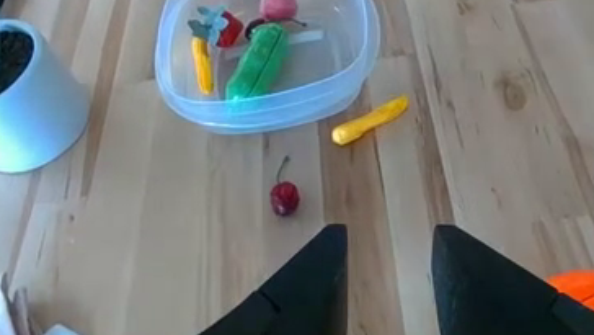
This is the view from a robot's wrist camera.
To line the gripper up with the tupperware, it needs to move 26 millimeters to the left.
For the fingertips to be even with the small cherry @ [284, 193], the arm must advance 240 millimeters.
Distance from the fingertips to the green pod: 340 millimeters.
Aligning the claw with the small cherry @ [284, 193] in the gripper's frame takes 57 millimeters to the left and 91 millimeters down.
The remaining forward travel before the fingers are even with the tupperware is 370 millimeters.
